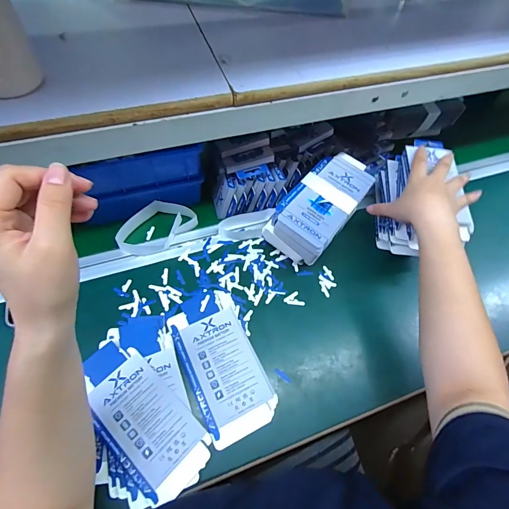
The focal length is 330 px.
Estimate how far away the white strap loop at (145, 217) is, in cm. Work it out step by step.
Edge pixels: (123, 253), (184, 205)
Actual span ≈ 12.2 cm
Span in pixels = √((184 - 123)² + (253 - 205)²) = 78 px
Distance = focal length · actual span / span in pixels = 330 · 12.2 / 78 = 51.6 cm
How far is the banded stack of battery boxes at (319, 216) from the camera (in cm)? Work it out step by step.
Edge pixels: (356, 159), (281, 252)
Actual span ≈ 19.5 cm
Span in pixels = √((356 - 281)² + (252 - 159)²) = 119 px
Distance = focal length · actual span / span in pixels = 330 · 19.5 / 119 = 54.1 cm
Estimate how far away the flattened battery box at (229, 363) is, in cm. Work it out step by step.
Edge pixels: (188, 300), (251, 433)
Actual span ≈ 19.6 cm
Span in pixels = √((251 - 188)² + (433 - 300)²) = 147 px
Distance = focal length · actual span / span in pixels = 330 · 19.6 / 147 = 44.0 cm
